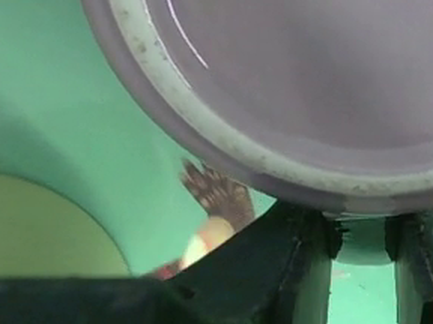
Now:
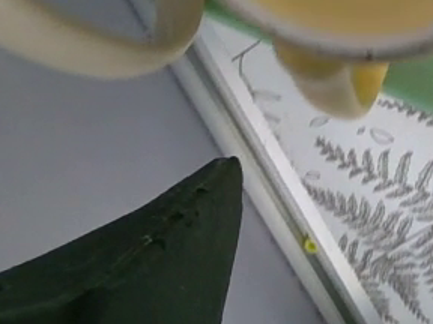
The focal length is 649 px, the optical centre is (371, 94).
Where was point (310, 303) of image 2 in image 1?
out of view
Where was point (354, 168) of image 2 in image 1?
out of view
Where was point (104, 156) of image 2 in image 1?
out of view
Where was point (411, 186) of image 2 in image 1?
out of view
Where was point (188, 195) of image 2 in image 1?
on the gripper
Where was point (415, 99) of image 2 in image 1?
out of view
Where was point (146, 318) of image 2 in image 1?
on the gripper
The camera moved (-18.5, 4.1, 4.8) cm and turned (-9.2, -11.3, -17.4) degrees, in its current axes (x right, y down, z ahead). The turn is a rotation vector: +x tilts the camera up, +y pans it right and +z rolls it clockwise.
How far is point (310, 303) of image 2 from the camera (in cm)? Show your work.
In image 1: out of view, so can't triangulate
Estimated depth ≈ 32.8 cm
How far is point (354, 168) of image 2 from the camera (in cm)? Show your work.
In image 1: out of view, so can't triangulate
Estimated depth ≈ 23.3 cm
